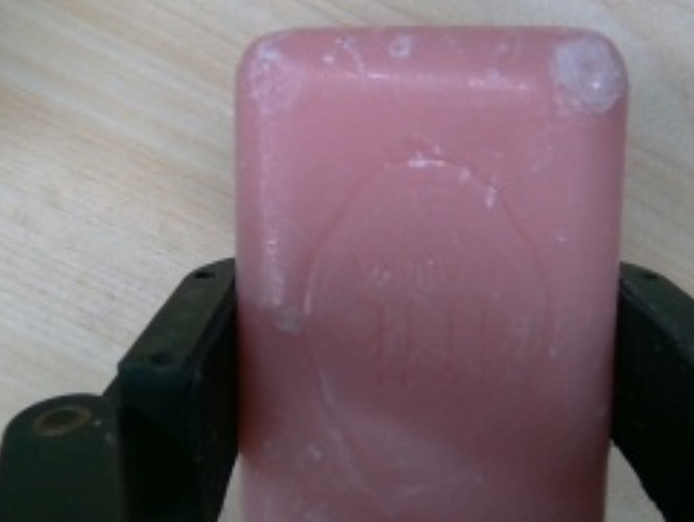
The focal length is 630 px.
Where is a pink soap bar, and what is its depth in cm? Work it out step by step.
Location: (434, 136)
Edge pixels: (240, 290), (615, 306)
Span in pixels = √((615 − 240)² + (306 − 290)²) = 375 px
True span ≈ 5.0 cm
Depth = focal length × true span / span in pixels = 630 × 5.0 / 375 = 8.4 cm
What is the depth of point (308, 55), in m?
0.079
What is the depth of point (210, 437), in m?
0.076
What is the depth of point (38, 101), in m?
0.139
